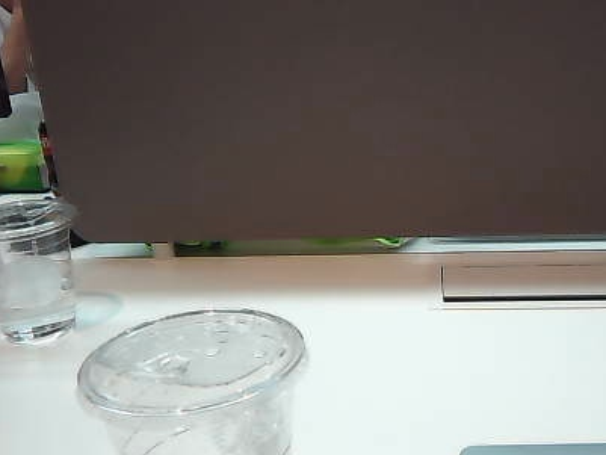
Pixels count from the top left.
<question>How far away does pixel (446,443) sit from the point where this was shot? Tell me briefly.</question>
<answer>16.3 inches or so.</answer>
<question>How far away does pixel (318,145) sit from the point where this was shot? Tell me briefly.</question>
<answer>28.6 inches or so.</answer>
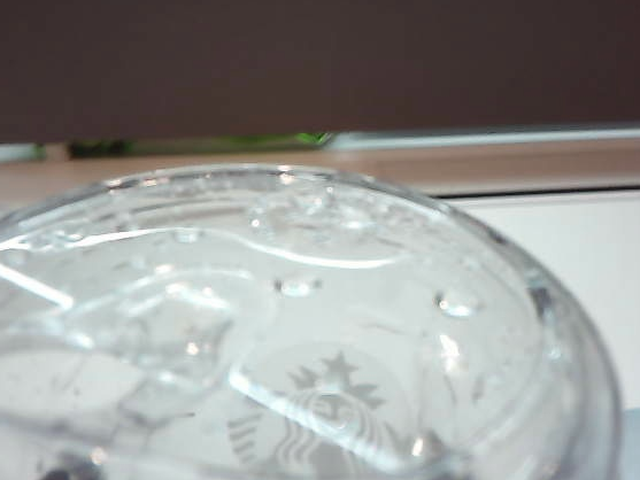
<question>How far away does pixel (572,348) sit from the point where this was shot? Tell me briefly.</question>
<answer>10.8 inches or so.</answer>
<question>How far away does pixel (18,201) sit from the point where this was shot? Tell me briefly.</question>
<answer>17.1 inches or so.</answer>
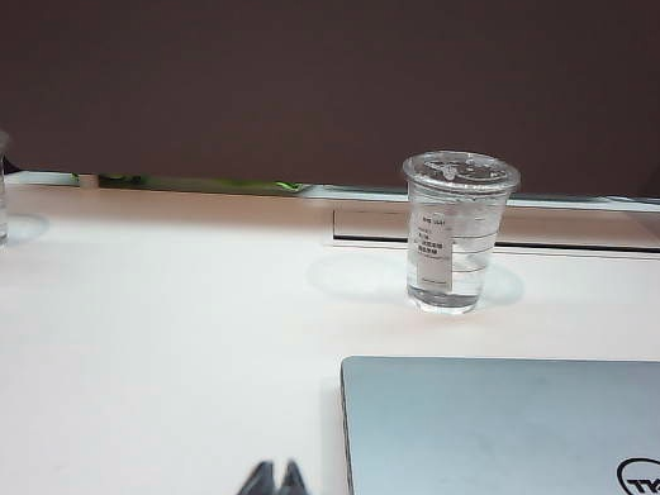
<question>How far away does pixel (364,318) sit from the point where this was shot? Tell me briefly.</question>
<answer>18.8 inches or so.</answer>
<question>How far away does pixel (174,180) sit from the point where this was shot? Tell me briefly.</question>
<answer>29.7 inches or so.</answer>
